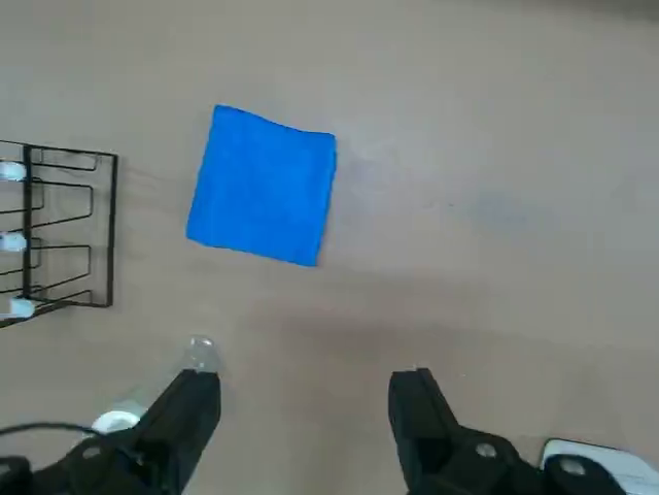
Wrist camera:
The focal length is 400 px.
[request] Determine the physical width of the blue cloth.
[reply] 0.184 m.
[request] What's the range from the camera to the blue cloth?
[reply] 0.542 m.
